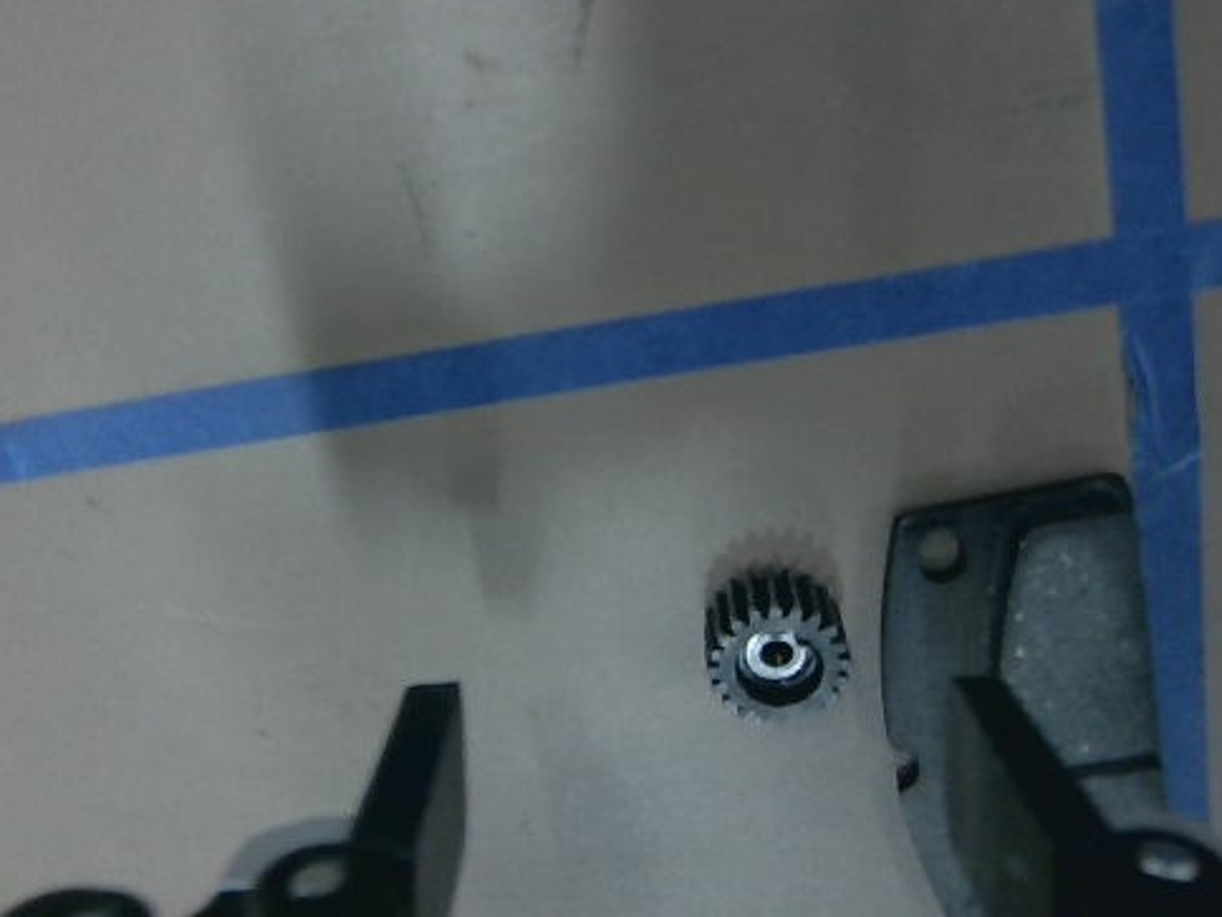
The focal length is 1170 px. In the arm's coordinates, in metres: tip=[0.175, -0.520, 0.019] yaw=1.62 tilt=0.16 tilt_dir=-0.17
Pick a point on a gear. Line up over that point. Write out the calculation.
Gear: pixel (773, 632)
Where the gripper would land: (696, 650)
Error right in the picture ≈ 0.012 m
Error up in the picture ≈ 0.004 m
Picture right, in the arm's axes = (cos(yaw), sin(yaw)) = (cos(1.62), sin(1.62)) = (-0.049, 0.999)
Picture up, in the arm's axes = (-sin(yaw), cos(yaw)) = (-0.999, -0.049)
Move = error right × picture right + error up × picture up = 0.012 × (-0.049, 0.999) + 0.004 × (-0.999, -0.049) = (-0.005, 0.012) m
Target = tip + move = (0.175, -0.520) + (-0.005, 0.012) = (0.170, -0.508) m
Length of the move = √((-0.005)² + 0.012²) = 0.013 m
Lined up to begin with (within 0.02 m)? 0.013 < 0.02, so yes
